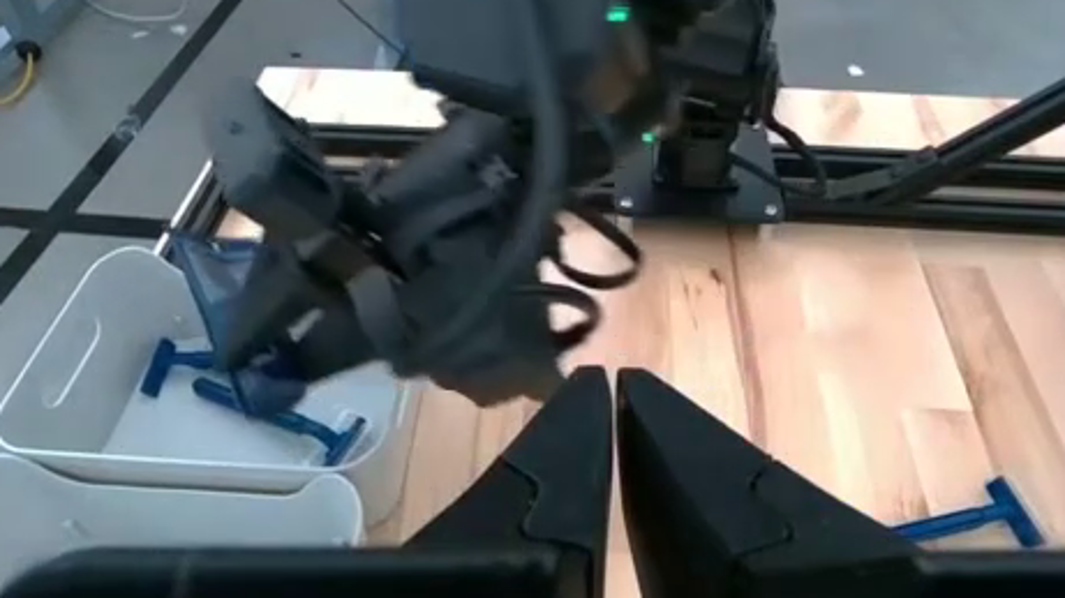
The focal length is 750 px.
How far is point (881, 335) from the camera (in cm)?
49.9
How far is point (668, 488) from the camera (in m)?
0.076
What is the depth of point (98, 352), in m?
0.429
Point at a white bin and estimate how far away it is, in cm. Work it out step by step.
Position in the image: (112, 435)
Endpoints: (47, 335), (393, 505)
Size in pixels = sqrt((393 - 47)^2 + (505 - 335)^2) = 386 px
Real size: about 20.8 cm
Depth = focal length * real size / size in pixels = 750 * 20.8 / 386 = 40.4 cm
